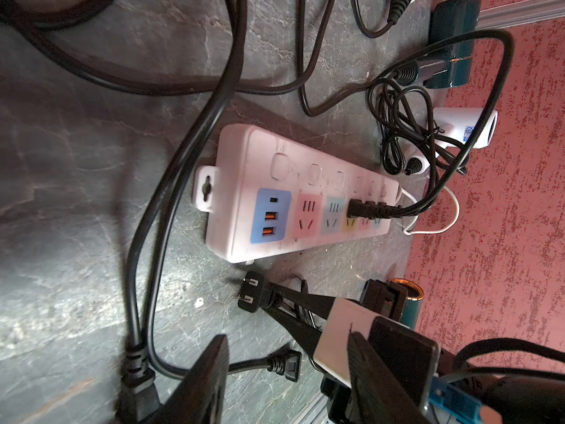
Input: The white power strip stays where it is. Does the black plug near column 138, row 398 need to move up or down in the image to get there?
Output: up
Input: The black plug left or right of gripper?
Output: left
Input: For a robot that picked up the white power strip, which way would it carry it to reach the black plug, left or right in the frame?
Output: left
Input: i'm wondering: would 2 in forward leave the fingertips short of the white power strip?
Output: yes
